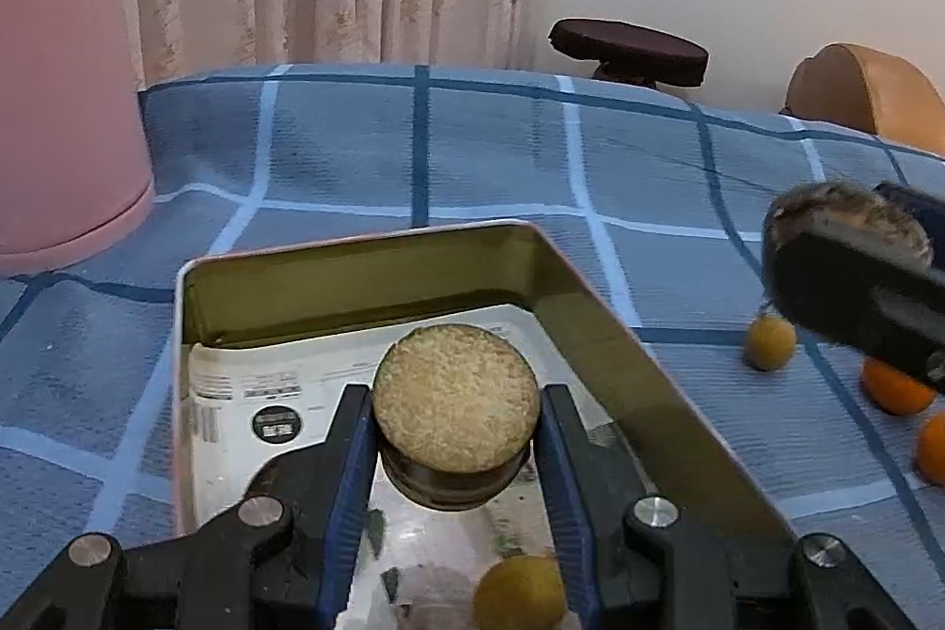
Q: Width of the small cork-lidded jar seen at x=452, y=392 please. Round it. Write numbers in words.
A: Three centimetres.
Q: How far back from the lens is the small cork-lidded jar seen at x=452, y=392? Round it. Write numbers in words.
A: Eleven centimetres.
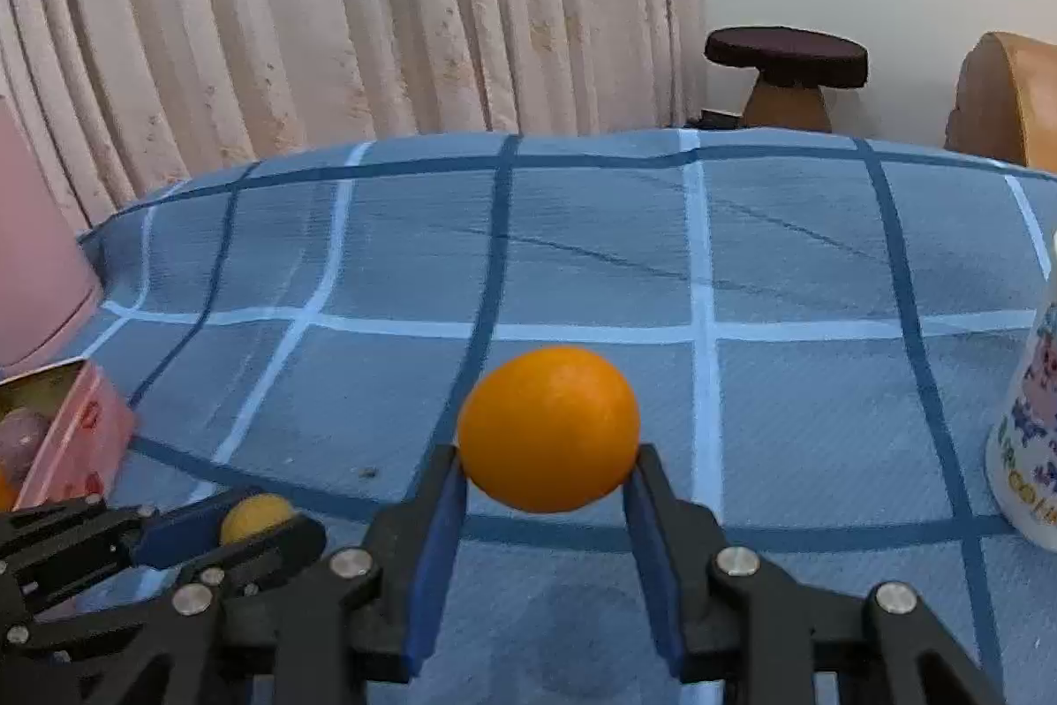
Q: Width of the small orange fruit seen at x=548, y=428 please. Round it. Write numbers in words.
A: Four centimetres.
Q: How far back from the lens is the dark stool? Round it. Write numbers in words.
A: One hundred fifty-one centimetres.
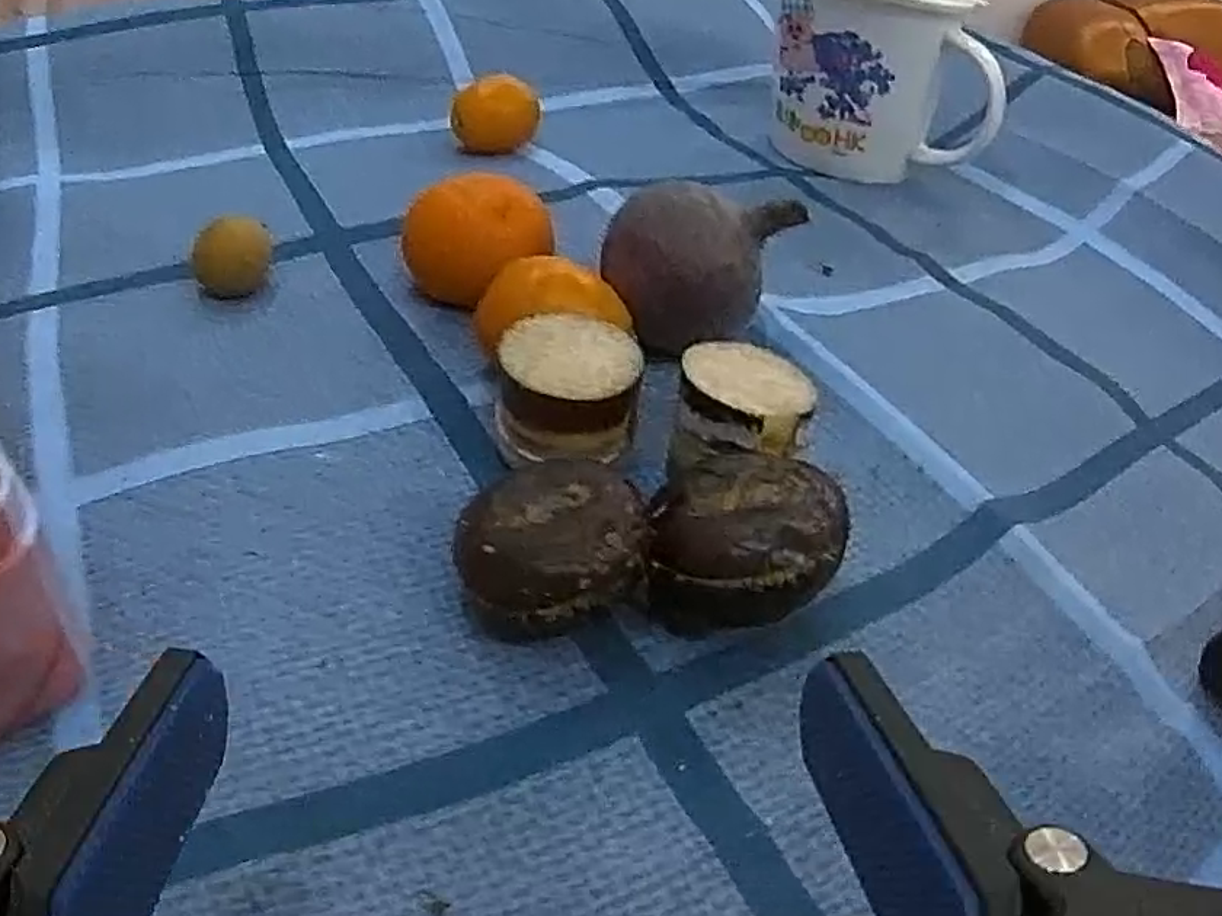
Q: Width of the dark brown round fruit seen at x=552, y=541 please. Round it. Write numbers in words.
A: Four centimetres.
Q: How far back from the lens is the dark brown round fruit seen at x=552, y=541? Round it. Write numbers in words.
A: Seventeen centimetres.
